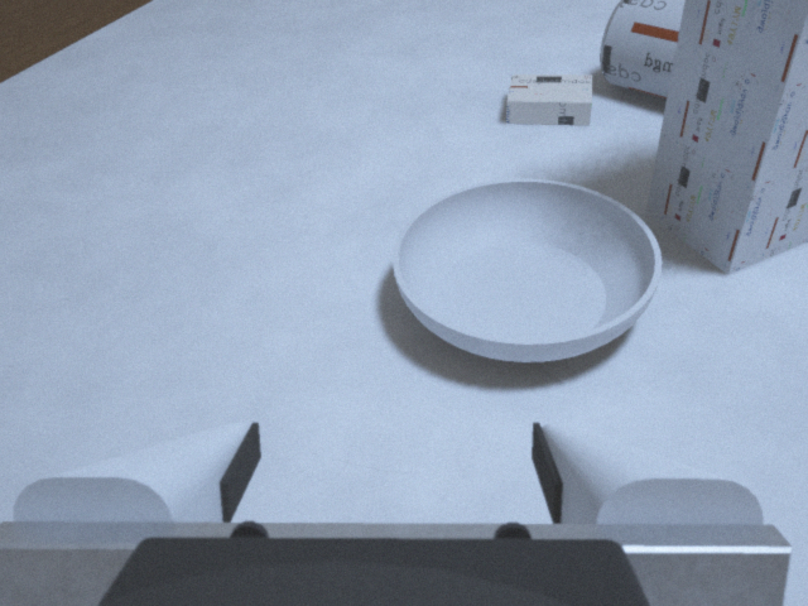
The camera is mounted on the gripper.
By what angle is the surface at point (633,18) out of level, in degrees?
about 44°
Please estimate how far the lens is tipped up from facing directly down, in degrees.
about 48°
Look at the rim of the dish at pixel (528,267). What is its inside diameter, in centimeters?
about 13.6 centimetres
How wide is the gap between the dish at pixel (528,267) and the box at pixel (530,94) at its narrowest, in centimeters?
about 13.0 centimetres
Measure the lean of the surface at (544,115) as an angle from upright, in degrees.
about 0°
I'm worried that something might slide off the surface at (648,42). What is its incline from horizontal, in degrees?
about 66°
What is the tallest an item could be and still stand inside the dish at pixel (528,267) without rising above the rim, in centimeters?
about 3.1 centimetres
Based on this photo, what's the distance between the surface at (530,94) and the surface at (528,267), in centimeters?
about 19.1 centimetres
